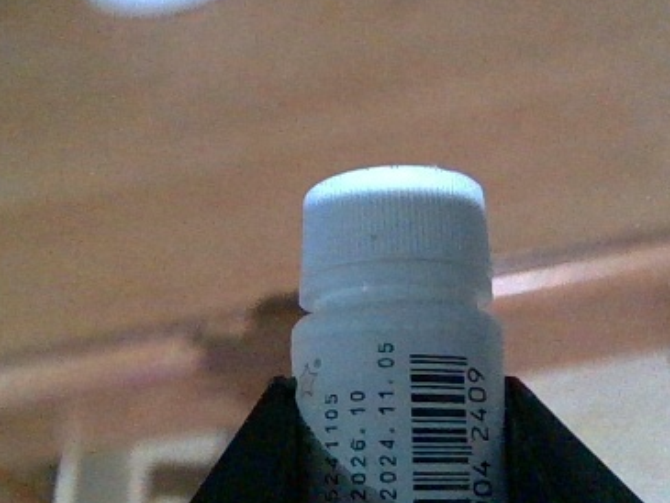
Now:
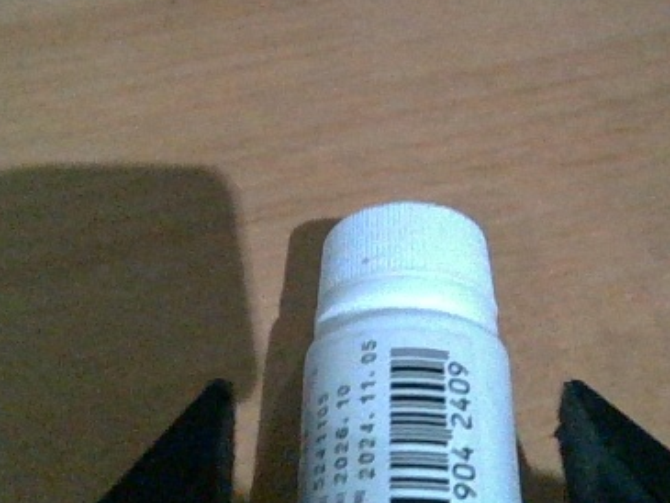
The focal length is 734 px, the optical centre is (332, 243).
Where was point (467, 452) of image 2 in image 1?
moved
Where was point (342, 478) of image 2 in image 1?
moved
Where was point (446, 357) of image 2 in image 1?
moved
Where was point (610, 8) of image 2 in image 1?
out of view
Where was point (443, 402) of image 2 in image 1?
moved
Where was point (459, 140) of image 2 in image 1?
out of view
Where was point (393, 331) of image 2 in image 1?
moved
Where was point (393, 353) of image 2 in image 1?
moved
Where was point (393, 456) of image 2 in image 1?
moved
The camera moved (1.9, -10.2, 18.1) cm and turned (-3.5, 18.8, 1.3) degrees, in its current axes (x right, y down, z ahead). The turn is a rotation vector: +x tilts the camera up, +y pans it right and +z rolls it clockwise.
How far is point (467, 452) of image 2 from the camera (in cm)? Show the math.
Same point in image 1: it moved, so can't triangulate
Depth: about 8.8 cm
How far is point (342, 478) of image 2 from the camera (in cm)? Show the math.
Same point in image 1: it moved, so can't triangulate
Depth: about 8.8 cm
